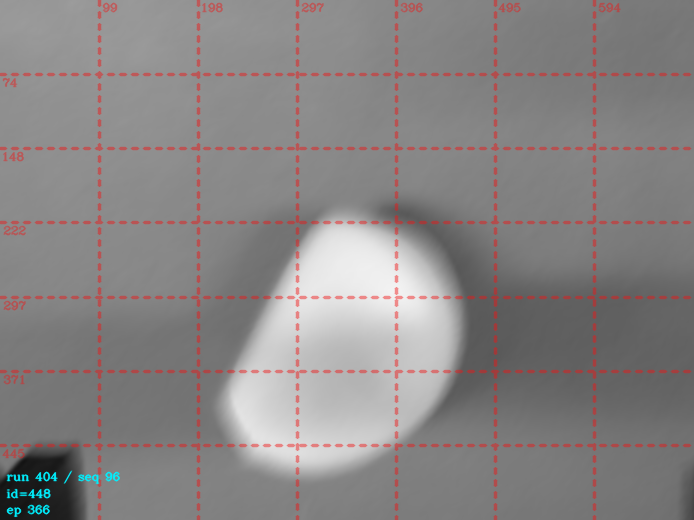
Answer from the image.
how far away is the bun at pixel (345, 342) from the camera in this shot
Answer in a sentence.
It's roughly 0.255 meters from the lens.

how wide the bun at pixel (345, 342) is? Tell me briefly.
About 0.050 meters, judging by the image.

